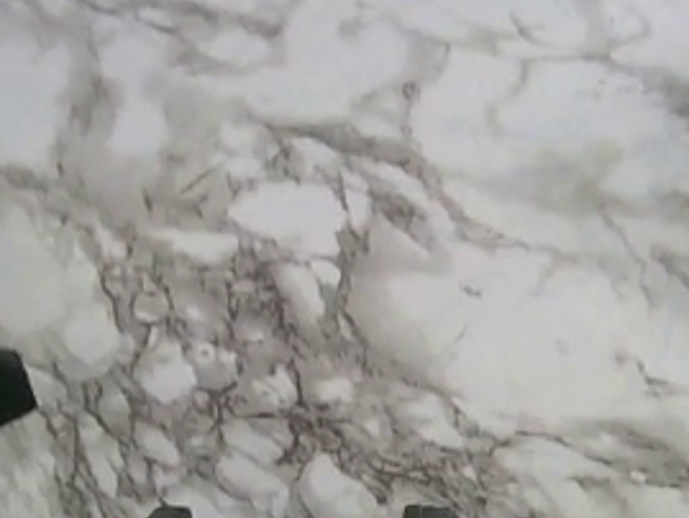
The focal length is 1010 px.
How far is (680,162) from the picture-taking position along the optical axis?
456 millimetres

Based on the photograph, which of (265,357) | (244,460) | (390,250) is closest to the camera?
(244,460)

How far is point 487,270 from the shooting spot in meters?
0.43

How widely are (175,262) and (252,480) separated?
11.8cm

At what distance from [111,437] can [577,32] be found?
30.6 centimetres

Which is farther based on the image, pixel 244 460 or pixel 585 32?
pixel 585 32

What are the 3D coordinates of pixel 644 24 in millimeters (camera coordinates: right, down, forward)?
(150, -115, 522)

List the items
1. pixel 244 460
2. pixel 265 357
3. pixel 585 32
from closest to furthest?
pixel 244 460
pixel 265 357
pixel 585 32

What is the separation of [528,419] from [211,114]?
0.758 ft

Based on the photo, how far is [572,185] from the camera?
45.3 cm

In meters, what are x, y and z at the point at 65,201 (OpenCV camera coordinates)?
(-0.131, -0.026, 0.482)

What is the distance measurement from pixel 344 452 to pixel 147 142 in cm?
20.5

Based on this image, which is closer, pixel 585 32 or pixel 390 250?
pixel 390 250

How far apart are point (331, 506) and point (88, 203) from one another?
0.20 meters

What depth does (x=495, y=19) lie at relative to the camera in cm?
53.7

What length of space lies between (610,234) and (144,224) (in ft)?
0.68

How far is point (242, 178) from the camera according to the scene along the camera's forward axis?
479mm

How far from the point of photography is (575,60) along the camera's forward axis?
509 millimetres

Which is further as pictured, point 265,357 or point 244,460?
point 265,357

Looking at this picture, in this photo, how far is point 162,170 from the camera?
48.8 cm

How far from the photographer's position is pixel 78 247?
18.18 inches

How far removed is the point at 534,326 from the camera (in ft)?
1.33

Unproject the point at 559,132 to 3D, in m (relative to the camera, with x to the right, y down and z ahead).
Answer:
(0.099, -0.057, 0.476)
